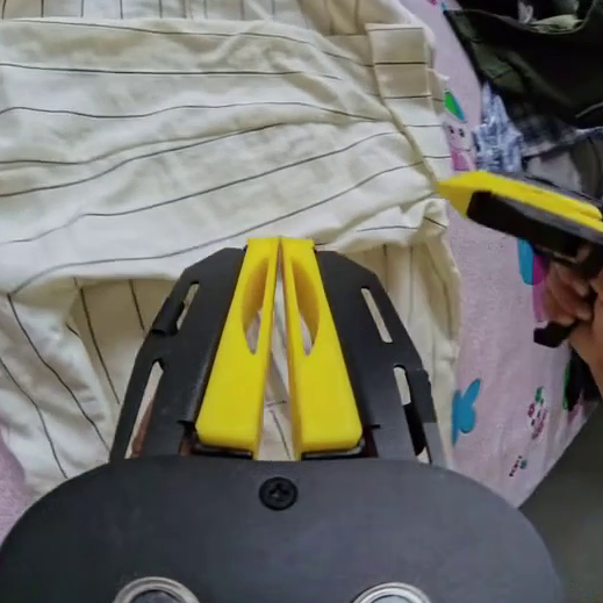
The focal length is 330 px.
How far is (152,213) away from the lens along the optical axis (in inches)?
6.22

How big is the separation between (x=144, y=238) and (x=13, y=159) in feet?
0.269

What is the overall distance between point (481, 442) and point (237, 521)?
44.6 centimetres

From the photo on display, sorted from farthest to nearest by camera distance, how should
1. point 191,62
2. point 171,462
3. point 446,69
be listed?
point 446,69 → point 191,62 → point 171,462

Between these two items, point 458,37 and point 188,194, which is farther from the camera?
point 458,37

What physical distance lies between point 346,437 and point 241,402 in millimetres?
24

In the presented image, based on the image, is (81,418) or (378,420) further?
(81,418)

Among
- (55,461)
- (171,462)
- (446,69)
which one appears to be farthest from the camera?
(446,69)

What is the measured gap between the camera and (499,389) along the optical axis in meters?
0.400

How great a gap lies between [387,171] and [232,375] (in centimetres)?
21.1

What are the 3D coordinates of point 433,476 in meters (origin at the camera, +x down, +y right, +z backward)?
(0.034, 0.025, -0.056)

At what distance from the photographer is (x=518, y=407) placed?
1.459 ft

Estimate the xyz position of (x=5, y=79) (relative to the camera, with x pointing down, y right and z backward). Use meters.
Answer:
(-0.109, -0.154, -0.097)

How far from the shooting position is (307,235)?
201mm

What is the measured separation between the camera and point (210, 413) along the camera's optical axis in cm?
6.9

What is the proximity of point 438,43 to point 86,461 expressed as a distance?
21.81 inches

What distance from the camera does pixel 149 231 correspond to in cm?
15.5

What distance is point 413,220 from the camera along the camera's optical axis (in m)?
0.231

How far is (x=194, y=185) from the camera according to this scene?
171 millimetres

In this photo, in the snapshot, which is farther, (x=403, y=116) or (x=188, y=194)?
(x=403, y=116)

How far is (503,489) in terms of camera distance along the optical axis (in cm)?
44.5

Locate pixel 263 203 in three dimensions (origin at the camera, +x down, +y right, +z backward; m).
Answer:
(-0.059, -0.023, -0.191)

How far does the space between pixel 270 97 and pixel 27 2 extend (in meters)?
0.186
